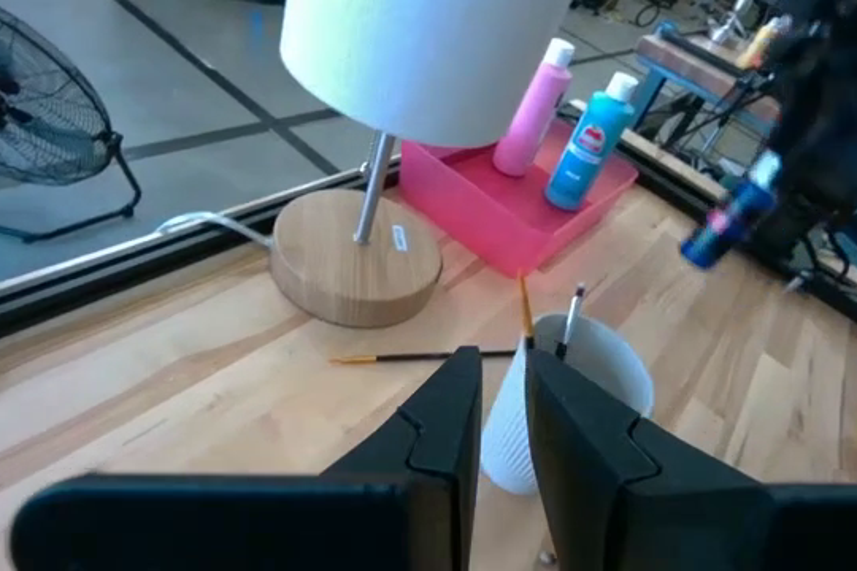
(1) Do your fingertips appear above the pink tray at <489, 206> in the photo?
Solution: No.
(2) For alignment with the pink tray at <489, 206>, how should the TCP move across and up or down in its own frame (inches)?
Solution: Shift 0.8 inches right and 1.4 inches down.
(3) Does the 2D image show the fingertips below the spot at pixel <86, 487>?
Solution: No.
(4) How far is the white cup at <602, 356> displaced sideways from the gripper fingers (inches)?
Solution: I'd say 3.3 inches right.
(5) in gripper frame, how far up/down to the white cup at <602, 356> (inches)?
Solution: You'd move 3.8 inches down.
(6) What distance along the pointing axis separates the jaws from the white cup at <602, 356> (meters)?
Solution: About 0.197 meters, forward only.
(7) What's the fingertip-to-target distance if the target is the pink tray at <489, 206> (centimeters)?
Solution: Around 38.5 centimeters to the pink tray at <489, 206>.
